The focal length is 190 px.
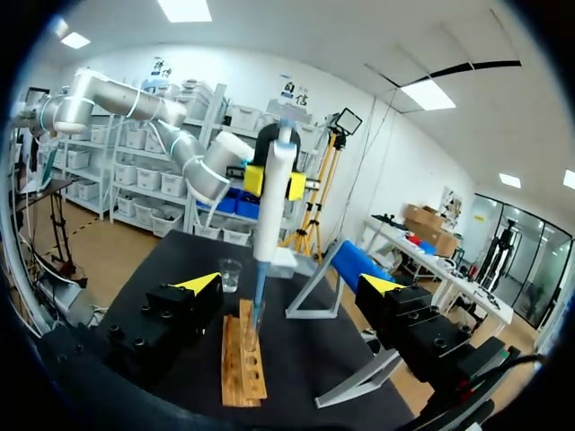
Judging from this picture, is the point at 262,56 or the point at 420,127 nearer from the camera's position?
the point at 262,56

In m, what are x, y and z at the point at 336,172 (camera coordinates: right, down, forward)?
(0.631, -0.522, 2.584)

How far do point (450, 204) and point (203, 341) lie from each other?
5.041 metres

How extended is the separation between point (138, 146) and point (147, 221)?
0.861 metres

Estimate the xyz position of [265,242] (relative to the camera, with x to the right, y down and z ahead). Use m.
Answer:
(-0.027, 0.034, 0.191)

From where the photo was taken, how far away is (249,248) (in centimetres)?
82.3

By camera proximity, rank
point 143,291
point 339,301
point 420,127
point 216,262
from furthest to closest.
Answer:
1. point 420,127
2. point 216,262
3. point 339,301
4. point 143,291

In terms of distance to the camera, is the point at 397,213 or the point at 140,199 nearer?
the point at 140,199

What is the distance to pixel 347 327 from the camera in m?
0.482

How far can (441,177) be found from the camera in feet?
10.219

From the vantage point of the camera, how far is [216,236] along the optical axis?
6.295 feet

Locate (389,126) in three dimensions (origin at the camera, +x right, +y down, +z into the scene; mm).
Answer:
(1592, -1364, 2574)

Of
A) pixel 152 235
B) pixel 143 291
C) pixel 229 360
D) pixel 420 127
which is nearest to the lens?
pixel 229 360

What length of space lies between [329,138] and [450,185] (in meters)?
3.585

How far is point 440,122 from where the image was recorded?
6.870 feet

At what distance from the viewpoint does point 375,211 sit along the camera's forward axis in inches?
114.77

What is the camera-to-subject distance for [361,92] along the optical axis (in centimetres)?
232.8

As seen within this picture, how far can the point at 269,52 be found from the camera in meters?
1.904

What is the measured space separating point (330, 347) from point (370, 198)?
2753mm

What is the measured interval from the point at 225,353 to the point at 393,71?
267.0 cm

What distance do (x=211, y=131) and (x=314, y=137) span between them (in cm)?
105.5

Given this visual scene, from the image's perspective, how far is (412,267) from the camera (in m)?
2.713

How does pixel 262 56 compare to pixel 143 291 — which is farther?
pixel 262 56
